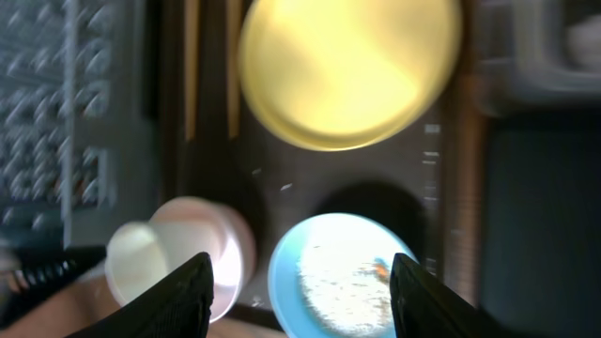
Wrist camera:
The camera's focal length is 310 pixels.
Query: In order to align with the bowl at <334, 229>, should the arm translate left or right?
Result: Right.
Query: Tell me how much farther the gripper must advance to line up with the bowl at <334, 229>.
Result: Roughly 158mm ahead of the tips.
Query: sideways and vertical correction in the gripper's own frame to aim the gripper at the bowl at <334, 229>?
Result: Move 33mm right and 96mm down.
